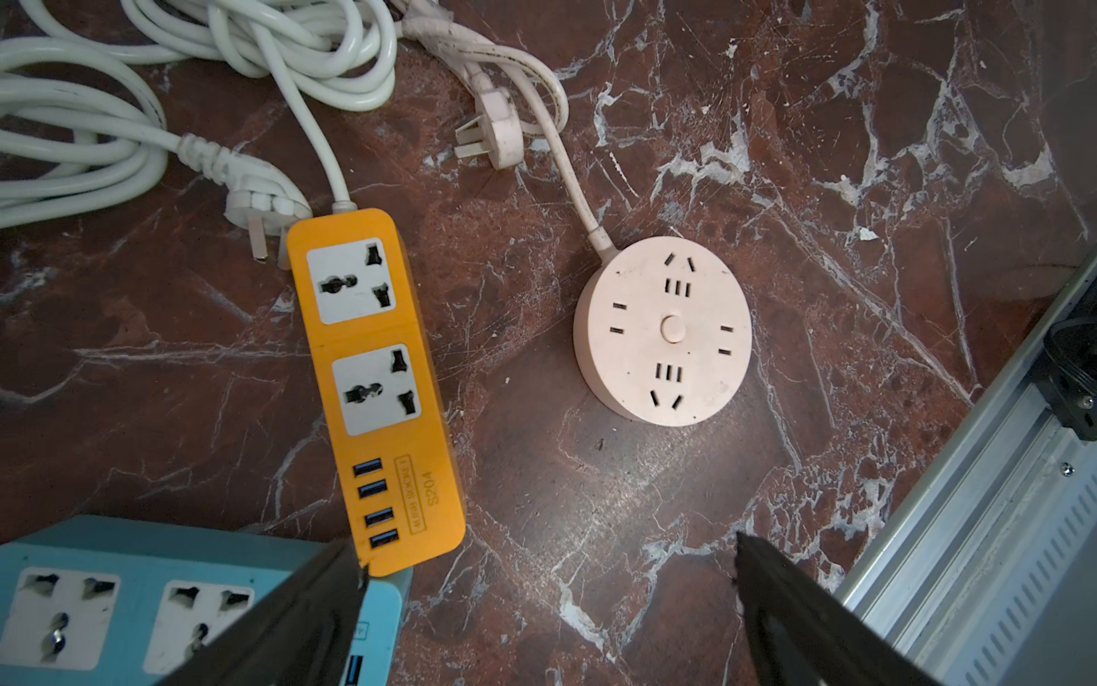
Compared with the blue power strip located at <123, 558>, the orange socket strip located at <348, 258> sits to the right in the photo.
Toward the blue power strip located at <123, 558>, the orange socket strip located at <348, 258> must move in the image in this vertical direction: down.
